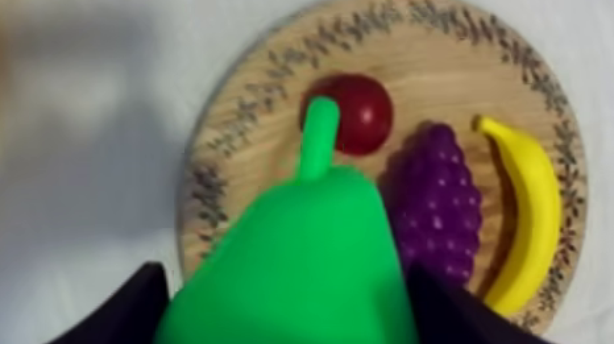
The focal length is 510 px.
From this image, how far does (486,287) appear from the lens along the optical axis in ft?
1.280

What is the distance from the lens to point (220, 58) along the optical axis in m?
0.324

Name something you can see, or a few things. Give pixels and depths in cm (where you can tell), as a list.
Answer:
- wooden board (258, 104): 32.1 cm
- pear (298, 297)

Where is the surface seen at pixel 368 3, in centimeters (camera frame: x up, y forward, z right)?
(11.2, 32.6, 4.2)

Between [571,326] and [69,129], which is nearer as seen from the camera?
[69,129]

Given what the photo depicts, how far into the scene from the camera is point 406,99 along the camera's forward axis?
0.353m

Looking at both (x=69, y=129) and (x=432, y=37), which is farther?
(x=432, y=37)

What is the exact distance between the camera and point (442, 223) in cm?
31.9

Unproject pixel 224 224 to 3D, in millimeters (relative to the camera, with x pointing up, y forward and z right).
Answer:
(-34, 327, -53)

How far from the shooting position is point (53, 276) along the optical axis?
0.312m

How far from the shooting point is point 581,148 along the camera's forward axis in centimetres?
39.1

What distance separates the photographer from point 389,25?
13.07 inches

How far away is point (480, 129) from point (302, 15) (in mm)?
157

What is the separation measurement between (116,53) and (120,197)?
9.4 cm

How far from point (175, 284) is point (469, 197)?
0.205 m

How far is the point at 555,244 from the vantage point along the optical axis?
0.361m

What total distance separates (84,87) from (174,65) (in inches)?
2.40

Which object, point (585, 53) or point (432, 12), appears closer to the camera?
point (432, 12)
